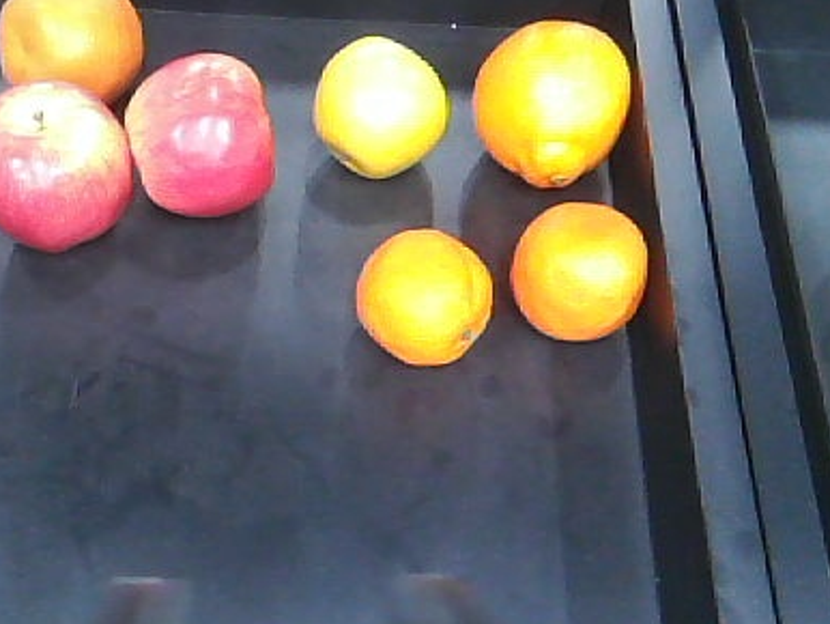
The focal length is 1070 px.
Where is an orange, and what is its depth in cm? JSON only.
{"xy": [577, 276], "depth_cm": 56.6}
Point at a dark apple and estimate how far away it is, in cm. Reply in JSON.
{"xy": [198, 125], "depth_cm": 60.1}
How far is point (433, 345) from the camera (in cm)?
56.7
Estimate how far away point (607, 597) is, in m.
0.531
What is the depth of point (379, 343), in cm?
58.4
